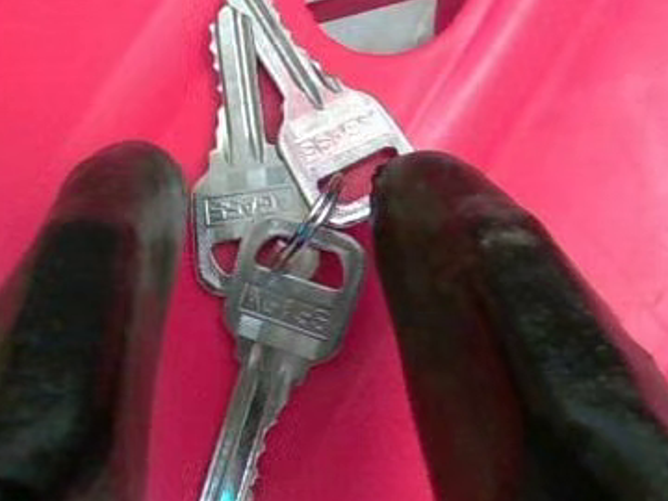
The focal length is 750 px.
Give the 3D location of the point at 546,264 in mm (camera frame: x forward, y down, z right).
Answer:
(70, 1, 19)

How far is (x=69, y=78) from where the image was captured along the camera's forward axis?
11.7 centimetres

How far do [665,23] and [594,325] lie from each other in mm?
75

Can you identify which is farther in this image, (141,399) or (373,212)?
(373,212)

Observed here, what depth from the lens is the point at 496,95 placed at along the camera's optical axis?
11.7 centimetres

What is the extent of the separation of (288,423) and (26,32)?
0.251 ft

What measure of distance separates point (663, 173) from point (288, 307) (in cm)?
5.8

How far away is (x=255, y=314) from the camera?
0.349 feet

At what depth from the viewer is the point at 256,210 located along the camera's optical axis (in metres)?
0.11

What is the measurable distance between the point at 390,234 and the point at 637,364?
4.2 centimetres

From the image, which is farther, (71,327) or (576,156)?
(576,156)

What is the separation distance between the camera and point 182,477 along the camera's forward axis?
0.340 feet

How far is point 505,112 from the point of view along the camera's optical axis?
11.7 cm

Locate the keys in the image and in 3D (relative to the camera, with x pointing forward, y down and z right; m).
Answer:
(277, 229), at (0.110, -0.003, -0.009)

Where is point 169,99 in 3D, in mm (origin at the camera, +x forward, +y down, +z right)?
(117, -24, -27)

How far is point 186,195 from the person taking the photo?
4.29 inches

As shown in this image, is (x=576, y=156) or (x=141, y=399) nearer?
(x=141, y=399)

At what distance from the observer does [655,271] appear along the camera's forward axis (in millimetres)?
112
